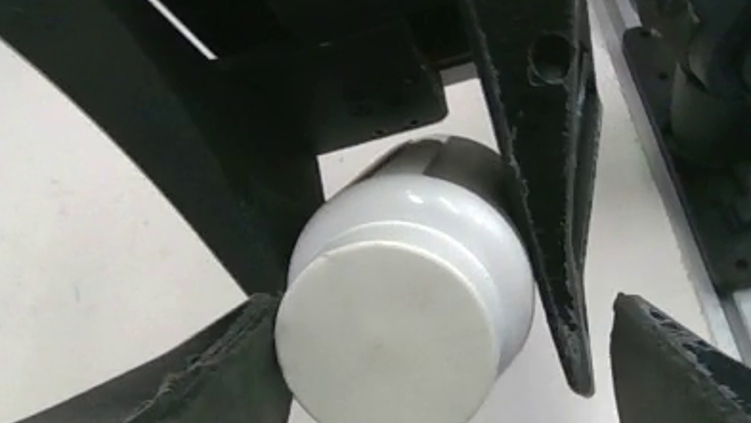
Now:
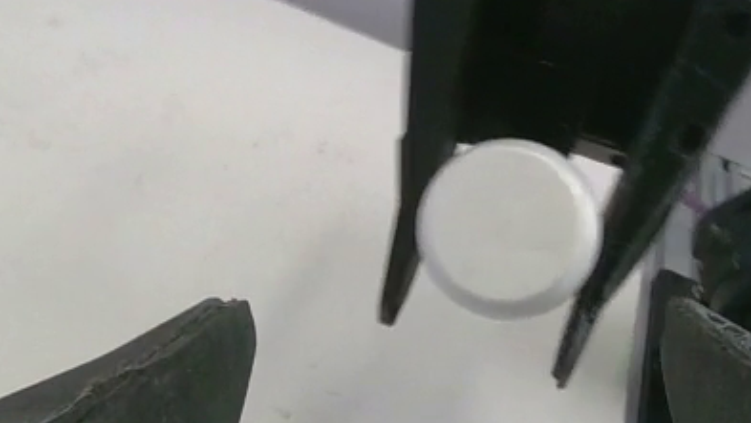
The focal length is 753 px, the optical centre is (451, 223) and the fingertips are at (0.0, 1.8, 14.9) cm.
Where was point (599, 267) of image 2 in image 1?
[540, 259]
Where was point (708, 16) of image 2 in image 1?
out of view
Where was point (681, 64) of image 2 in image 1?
out of view
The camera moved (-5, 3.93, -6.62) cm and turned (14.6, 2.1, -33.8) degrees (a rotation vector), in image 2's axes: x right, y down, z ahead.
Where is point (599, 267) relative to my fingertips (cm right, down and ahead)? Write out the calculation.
In image 1: (540, 259)
Lens distortion: small
Without the rotation = (540, 259) rotated by (-14.6, -2.1, 33.8) degrees = (424, 485)
Parallax in y = 485 − 267 = 218 px
Pixels from centre = 485 − 223 = 262 px
Depth = (focal length × move down − pixels from centre × move ahead) ÷ parallax = (753 × 3.93 − 262 × (-6.62)) ÷ 218 = (2959.29 − (-1734.44)) ÷ 218 = 4693.73 ÷ 218 = 21.5 cm
Right of the camera = (x − centre x) × depth ÷ focal length = (599 − 451) × 21.5 ÷ 753 = 4.2 cm
Down from the camera = (y − centre y) × depth ÷ focal length = (267 − 223) × 21.5 ÷ 753 = 1.3 cm
From the fingertips = (right, down, depth) − fingertips = (4.2, 1.3, 21.5) − (0.0, 1.8, 14.9) = (4.2, -0.5, 6.6) cm
Between the fingers? no
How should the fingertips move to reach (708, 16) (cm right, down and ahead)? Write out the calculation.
In image 1: out of view, so can't triangulate
Estimated depth ≈ 18.5 cm
Right of the camera = (x − centre x) × depth ÷ focal length = (708 − 451) × 18.5 ÷ 753 = 6.3 cm
Down from the camera = (y − centre y) × depth ÷ focal length = (16 − 223) × 18.5 ÷ 753 = -5.1 cm
From the fingertips = (right, down, depth) − fingertips = (6.3, -5.1, 18.5) − (0.0, 1.8, 14.9) = (6.3, -6.9, 3.6) cm
Between the fingers? no
